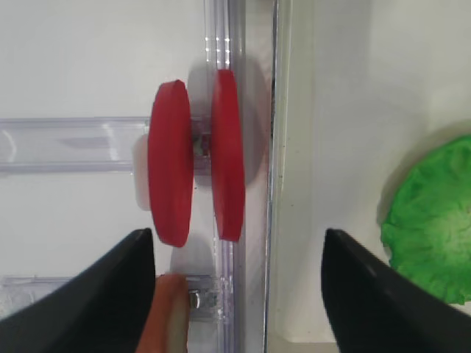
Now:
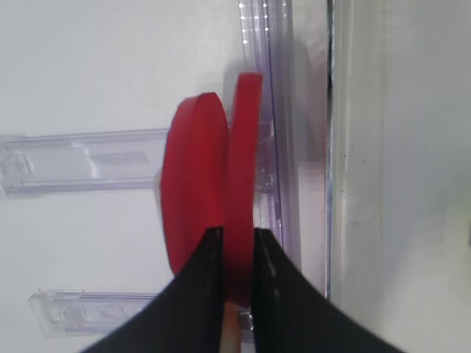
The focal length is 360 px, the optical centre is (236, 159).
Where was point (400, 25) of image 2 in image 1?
[324, 48]
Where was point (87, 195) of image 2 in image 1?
[53, 177]
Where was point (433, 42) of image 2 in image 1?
[347, 63]
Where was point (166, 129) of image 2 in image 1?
[136, 118]
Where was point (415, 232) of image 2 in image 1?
[334, 212]
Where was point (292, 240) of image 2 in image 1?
hidden
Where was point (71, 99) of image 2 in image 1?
[49, 87]
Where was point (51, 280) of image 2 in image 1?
[3, 264]
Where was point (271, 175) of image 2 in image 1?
hidden
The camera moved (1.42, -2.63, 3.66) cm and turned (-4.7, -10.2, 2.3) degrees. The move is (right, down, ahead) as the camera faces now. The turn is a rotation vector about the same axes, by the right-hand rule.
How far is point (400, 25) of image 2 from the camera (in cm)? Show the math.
Same point in image 1: (324, 48)
Lens distortion: small
Without the rotation = (324, 48) rotated by (4.7, 10.2, -2.3) degrees = (394, 1)
Parallax in y = 1 - 25 = -24 px
Pixels from centre = 1 - 159 = -158 px
Depth = (focal length × move down - pixels from centre × move ahead) / parallax = (360 × (-2.63) - (-158) × 3.66) / (-24) = (-946.8 - (-578.28)) / (-24) = -368.52 / (-24) = 15.4 cm
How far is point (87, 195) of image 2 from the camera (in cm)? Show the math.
Same point in image 1: (53, 177)
Lens distortion: small
Without the rotation = (53, 177) rotated by (4.7, 10.2, -2.3) degrees = (128, 153)
Parallax in y = 153 - 195 = -42 px
Pixels from centre = 153 - 159 = -6 px
Depth = (focal length × move down - pixels from centre × move ahead) / parallax = (360 × (-2.63) - (-6) × 3.66) / (-42) = (-946.8 - (-21.96)) / (-42) = -924.84 / (-42) = 22.0 cm
